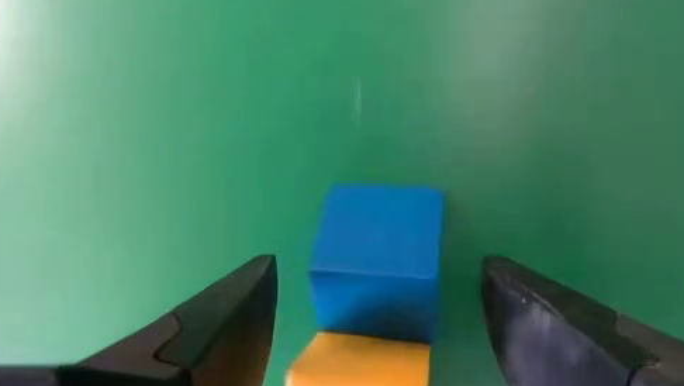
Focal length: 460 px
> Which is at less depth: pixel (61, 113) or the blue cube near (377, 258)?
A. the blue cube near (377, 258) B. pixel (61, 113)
A.
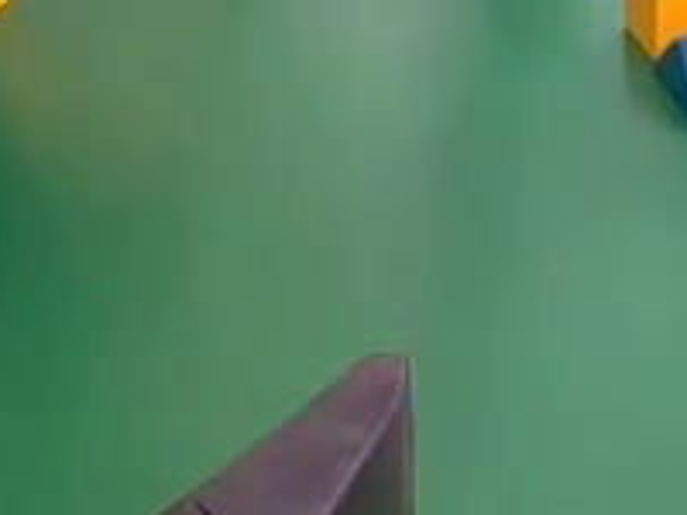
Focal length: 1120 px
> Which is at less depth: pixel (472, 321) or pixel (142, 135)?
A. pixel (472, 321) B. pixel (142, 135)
A.
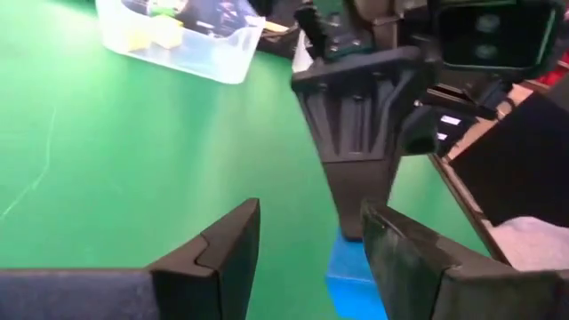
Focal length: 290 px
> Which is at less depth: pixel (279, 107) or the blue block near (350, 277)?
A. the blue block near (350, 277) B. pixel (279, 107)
A.
